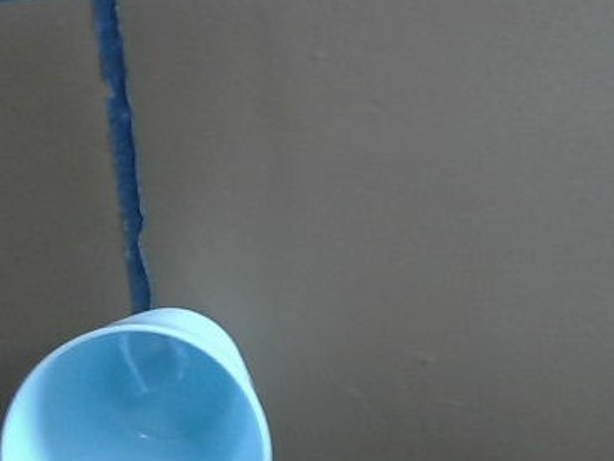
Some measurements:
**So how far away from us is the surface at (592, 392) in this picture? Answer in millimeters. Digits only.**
315

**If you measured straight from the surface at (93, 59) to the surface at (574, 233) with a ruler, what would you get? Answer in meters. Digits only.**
0.200

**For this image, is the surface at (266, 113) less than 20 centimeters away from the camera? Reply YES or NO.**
NO

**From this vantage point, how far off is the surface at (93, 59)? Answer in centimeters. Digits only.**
29.7

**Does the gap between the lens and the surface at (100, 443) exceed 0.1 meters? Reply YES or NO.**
YES

